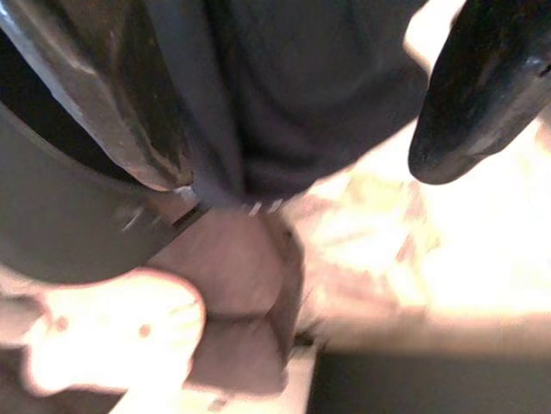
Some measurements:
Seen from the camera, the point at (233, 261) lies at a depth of 835mm.
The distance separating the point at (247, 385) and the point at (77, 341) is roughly 428mm.
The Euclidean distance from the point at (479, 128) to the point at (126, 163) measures 73mm.
